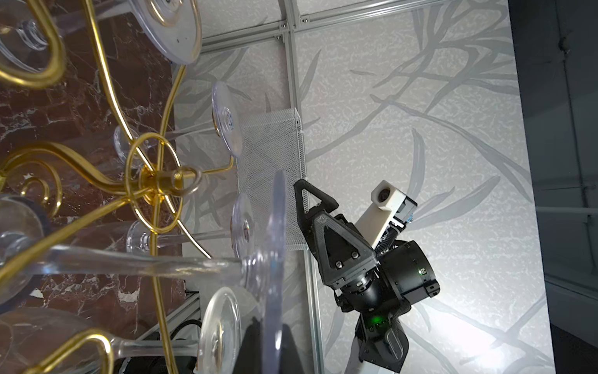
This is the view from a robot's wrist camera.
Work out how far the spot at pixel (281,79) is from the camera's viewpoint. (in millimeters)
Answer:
804 millimeters.
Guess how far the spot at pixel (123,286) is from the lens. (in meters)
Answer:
0.495 meters.
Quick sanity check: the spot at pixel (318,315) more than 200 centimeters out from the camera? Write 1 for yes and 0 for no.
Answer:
0
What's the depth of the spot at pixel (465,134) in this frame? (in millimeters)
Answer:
757 millimeters.
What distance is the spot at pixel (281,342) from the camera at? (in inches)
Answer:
3.1 inches.
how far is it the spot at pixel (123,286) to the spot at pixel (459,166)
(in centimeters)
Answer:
86.1 centimeters.
